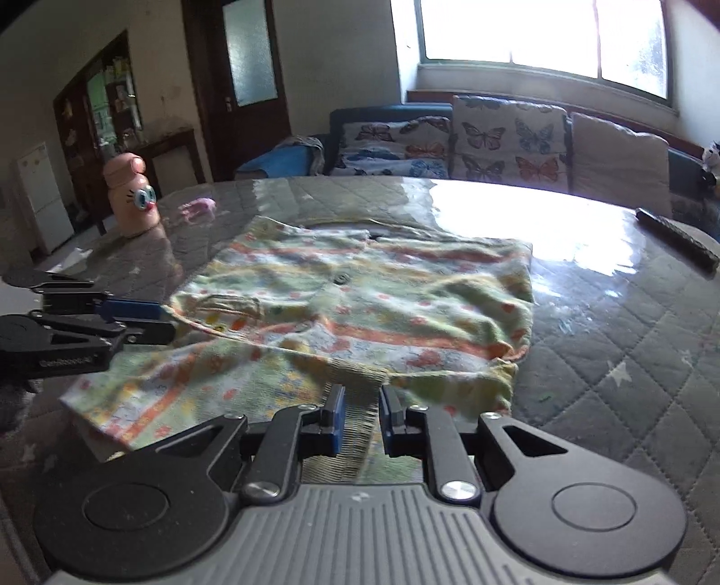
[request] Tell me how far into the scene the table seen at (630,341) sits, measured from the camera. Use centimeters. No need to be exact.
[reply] 20cm.
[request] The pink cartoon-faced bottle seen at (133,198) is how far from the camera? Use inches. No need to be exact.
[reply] 18in.
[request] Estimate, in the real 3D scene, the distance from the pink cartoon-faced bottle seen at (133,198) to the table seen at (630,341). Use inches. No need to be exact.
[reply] 28in.
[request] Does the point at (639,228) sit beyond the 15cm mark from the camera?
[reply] Yes.
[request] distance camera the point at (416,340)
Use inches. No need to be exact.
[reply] 9in.
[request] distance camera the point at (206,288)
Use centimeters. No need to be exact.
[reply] 32cm.
